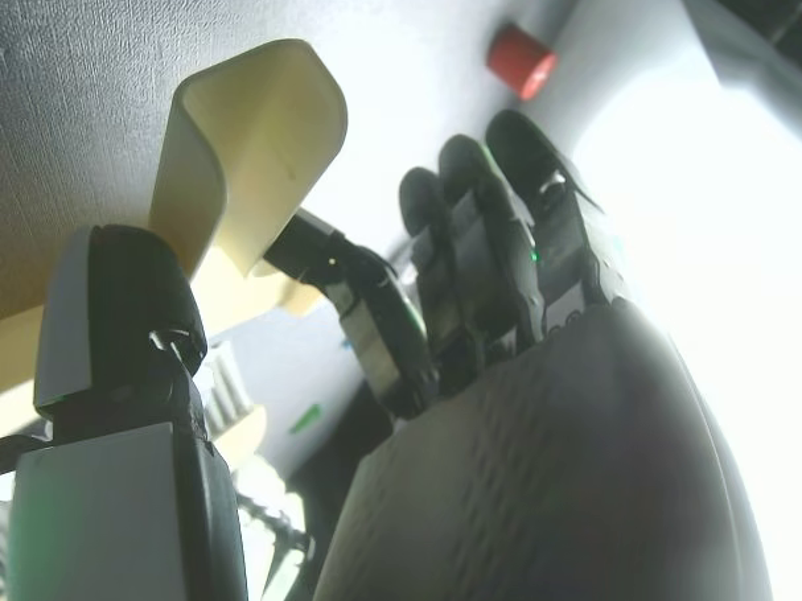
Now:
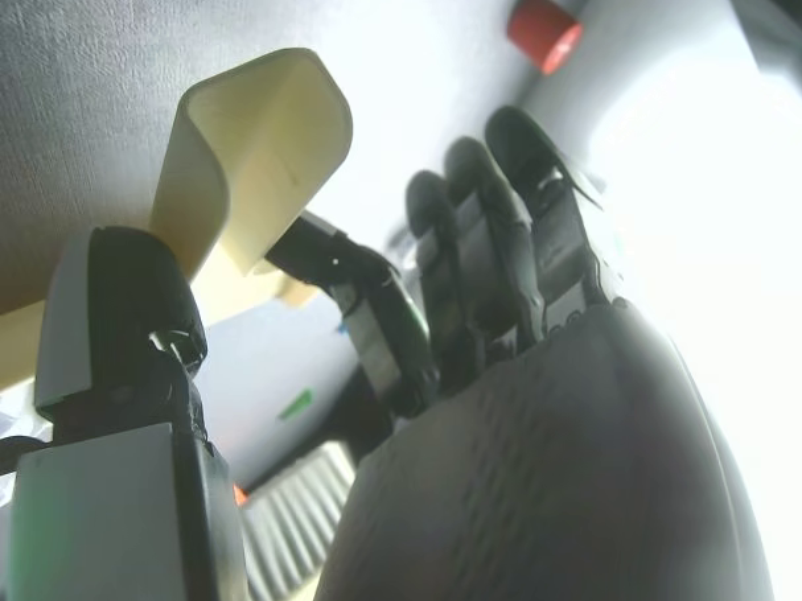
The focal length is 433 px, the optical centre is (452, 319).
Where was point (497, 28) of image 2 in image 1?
[478, 60]
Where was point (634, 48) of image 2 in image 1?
[608, 70]
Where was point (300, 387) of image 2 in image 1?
[309, 402]
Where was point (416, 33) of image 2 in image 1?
[402, 73]
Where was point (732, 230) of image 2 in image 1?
[711, 235]
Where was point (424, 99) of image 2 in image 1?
[413, 128]
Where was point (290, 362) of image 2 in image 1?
[298, 377]
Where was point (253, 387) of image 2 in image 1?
[263, 402]
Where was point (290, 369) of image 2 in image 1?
[298, 383]
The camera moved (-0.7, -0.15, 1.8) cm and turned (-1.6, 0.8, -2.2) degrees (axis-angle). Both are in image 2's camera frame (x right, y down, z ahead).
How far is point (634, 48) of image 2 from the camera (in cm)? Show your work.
Same point in image 1: (608, 70)
Lens distortion: small
Corrected for the turn = (608, 70) rotated by (1.6, -0.8, 2.2) degrees = (613, 61)
Shift in x = 613 - 634 = -21 px
Pixels from centre = 613 - 452 = 161 px
Depth = (focal length * move right - pixels from centre * move ahead) / shift = (433 * (-0.7) - 161 * 1.8) / (-21) = (-303.1 - 289.8) / (-21) = -592.9 / (-21) = 28.2 cm
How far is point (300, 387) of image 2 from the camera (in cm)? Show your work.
Same point in image 1: (309, 402)
Lens distortion: small
Corrected for the turn = (309, 402) rotated by (1.6, -0.8, 2.2) degrees = (300, 384)
Shift in y = 384 - 387 = -3 px, too small to triangulate
Estimated depth ≈ 50.7 cm
